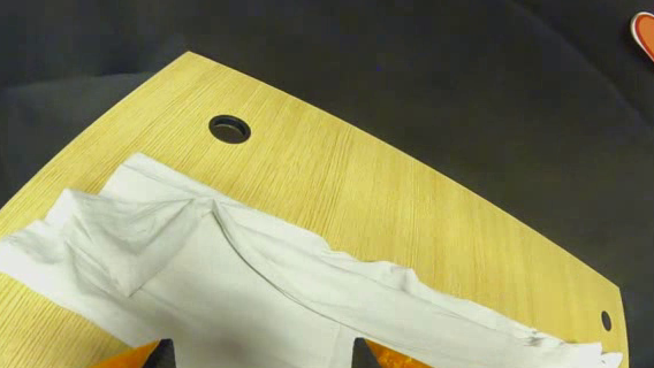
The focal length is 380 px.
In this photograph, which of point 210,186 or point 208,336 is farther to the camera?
point 210,186

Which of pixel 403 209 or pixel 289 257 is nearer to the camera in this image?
pixel 289 257

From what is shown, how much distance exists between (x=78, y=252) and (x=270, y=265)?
19.3 centimetres

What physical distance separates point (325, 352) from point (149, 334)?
16.9 cm

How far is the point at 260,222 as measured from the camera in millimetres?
391

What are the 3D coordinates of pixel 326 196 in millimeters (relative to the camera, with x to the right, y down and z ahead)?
(0, 18, 473)

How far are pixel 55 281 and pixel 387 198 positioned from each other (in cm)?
43.6

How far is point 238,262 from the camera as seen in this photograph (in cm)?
35.4

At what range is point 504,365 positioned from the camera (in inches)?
16.15

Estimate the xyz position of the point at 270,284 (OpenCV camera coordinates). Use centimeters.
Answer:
(-5.5, 11.4, 35.0)

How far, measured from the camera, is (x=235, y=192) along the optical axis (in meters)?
0.417

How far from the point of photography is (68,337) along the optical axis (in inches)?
9.00

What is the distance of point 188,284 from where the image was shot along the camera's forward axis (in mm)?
316

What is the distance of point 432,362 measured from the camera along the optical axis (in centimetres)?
36.7

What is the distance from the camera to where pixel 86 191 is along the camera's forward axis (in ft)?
1.074

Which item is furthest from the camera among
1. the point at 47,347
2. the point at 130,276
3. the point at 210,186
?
the point at 210,186

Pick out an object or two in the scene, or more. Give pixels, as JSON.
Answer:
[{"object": "table", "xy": [450, 204]}]

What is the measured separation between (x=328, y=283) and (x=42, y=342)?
0.290 metres
